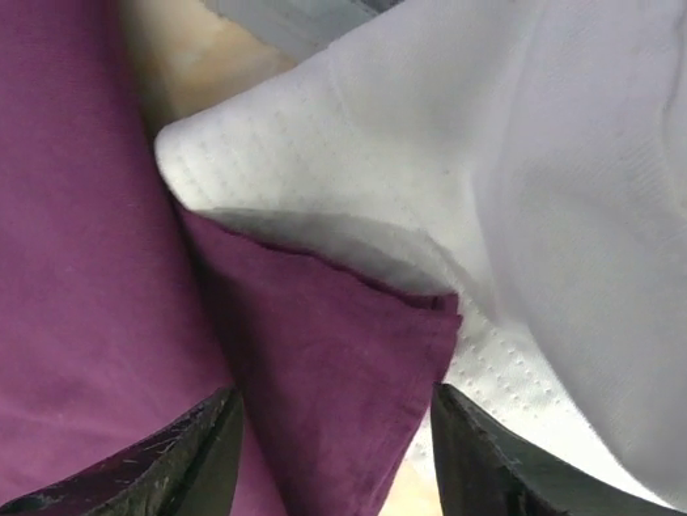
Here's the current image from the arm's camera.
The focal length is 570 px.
the purple cloth at (9, 346) approach-axis distance ahead of gripper: 2.2 inches.
L/R of the white cloth at (614, 164) w.r.t. gripper: Right.
lateral correction for the purple cloth at (9, 346): Left.
